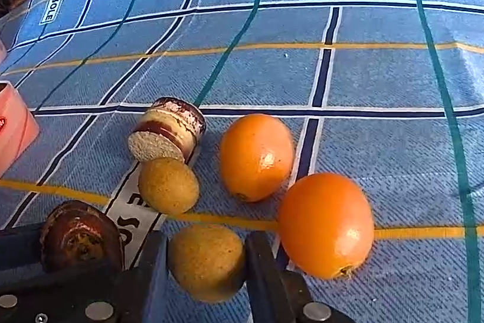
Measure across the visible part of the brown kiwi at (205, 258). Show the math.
Real size ≈ 2.5 cm
Endpoints: (203, 302), (208, 225)
Apparent size = √((208 − 203)² + (302 − 225)²) = 77 px
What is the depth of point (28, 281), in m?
0.111
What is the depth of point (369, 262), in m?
0.125
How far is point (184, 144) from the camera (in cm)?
17.9
